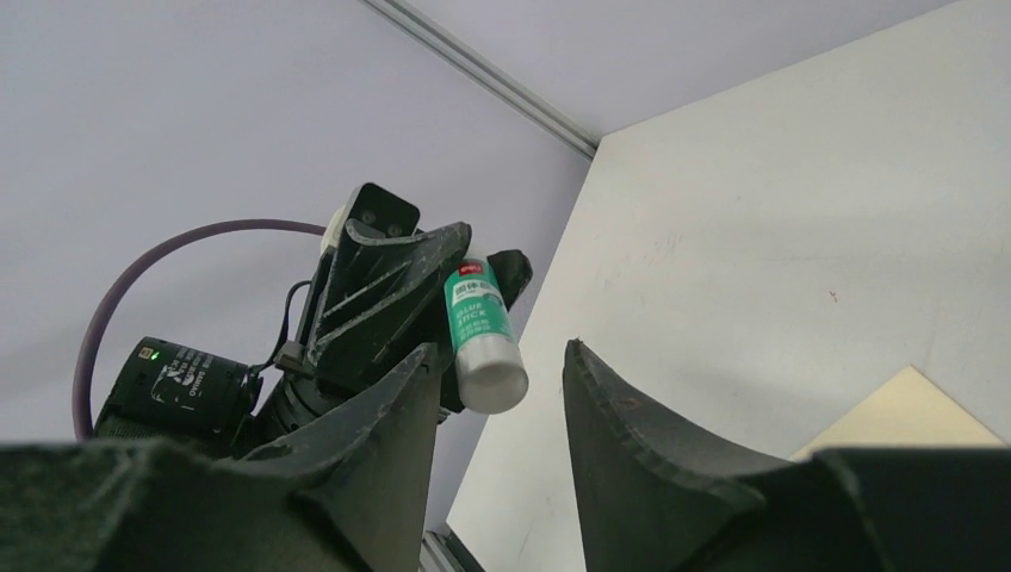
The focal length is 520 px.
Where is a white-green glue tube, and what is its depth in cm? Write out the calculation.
Position in the image: (484, 334)
Edges: (452, 344), (511, 326)
Size in the image = sqrt((511 - 452)**2 + (344 - 326)**2) = 62 px
True size ~ 1.9 cm
Depth = focal length * true size / size in the image = 520 * 1.9 / 62 = 15.9 cm
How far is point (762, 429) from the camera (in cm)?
43.7
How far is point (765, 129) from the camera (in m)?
0.586
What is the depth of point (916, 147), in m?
0.429
